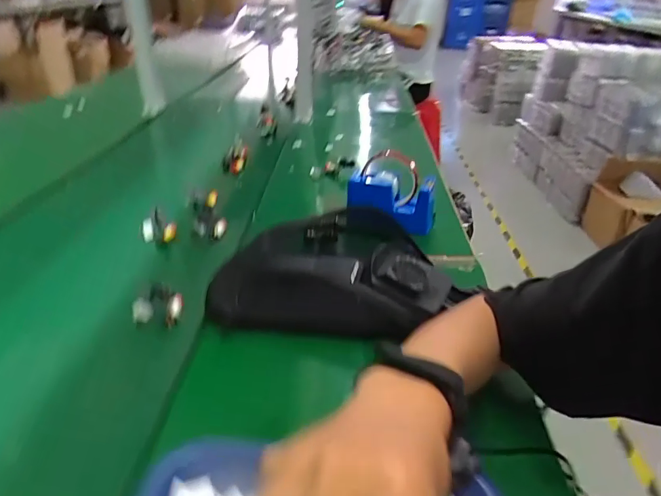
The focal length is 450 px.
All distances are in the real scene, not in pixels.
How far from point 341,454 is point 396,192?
58.7 centimetres

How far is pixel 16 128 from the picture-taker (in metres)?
1.57

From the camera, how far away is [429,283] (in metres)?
0.48

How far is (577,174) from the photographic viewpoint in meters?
2.43

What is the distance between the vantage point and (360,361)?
505 mm

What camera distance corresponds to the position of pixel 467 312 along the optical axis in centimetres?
38.6

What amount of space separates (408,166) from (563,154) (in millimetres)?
2275

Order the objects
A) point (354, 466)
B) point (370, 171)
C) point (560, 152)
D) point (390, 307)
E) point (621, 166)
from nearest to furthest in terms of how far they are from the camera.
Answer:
point (354, 466), point (390, 307), point (370, 171), point (621, 166), point (560, 152)

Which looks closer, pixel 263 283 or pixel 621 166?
pixel 263 283

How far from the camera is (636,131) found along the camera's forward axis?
82.05 inches

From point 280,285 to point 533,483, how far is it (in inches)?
11.91

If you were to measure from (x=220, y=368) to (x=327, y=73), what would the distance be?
173.7cm

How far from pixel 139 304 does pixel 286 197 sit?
0.47 meters

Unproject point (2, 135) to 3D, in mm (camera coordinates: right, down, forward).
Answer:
(-1137, -390, 1569)

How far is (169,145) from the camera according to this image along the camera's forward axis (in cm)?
152.5

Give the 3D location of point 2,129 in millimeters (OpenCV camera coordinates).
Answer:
(-1140, -411, 1572)

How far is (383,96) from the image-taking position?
1865 mm

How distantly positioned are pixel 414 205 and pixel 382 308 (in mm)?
270

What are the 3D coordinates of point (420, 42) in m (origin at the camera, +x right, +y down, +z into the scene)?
(0.514, -1.171, 2.580)

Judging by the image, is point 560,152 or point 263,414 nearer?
point 263,414

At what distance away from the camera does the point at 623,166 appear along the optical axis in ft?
6.92

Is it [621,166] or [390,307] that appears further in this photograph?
[621,166]

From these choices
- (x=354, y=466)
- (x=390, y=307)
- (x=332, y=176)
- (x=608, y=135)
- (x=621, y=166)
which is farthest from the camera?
(x=608, y=135)
